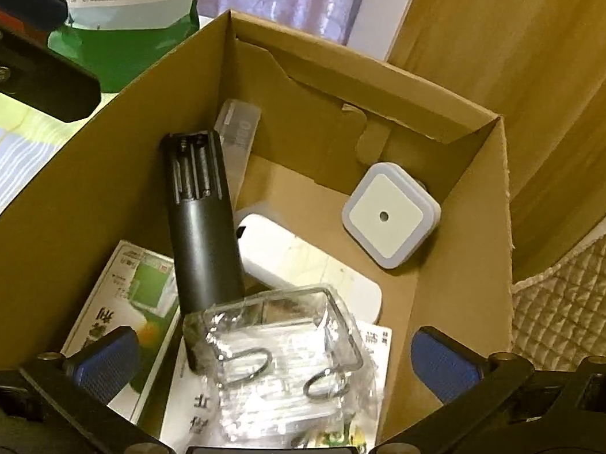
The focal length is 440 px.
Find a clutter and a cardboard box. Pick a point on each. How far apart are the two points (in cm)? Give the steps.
Clutter: at (389, 214), depth: about 31.7 cm
Cardboard box: at (338, 110), depth: about 31.7 cm
Gap in the image plane: about 8.7 cm
Depth gap = 31.7 - 31.7 = 0.0 cm
Distance = sqrt(gap in the image plane^2 + depth gap^2) = sqrt(8.7^2 + 0.0^2) = 8.7 cm
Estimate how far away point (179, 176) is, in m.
0.262
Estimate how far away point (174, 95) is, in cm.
26.7
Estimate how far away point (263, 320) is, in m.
0.229
